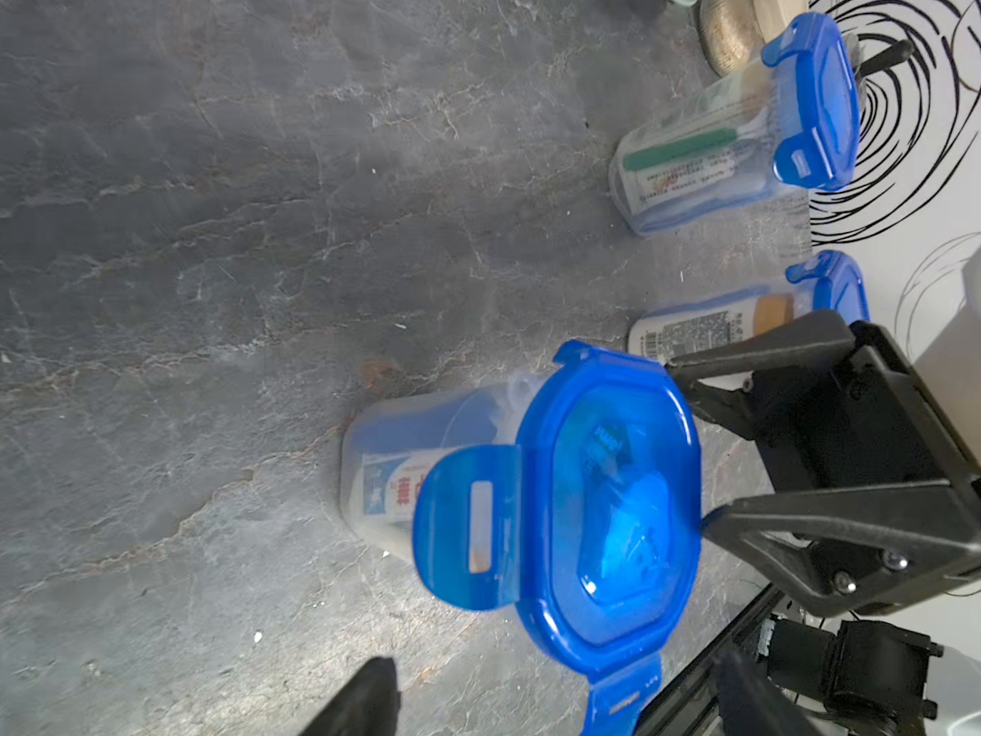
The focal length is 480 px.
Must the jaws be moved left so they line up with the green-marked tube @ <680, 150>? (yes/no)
No.

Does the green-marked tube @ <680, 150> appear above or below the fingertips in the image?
Above.

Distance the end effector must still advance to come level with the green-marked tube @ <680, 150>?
About 11.4 inches.

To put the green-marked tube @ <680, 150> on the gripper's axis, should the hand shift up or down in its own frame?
Up.

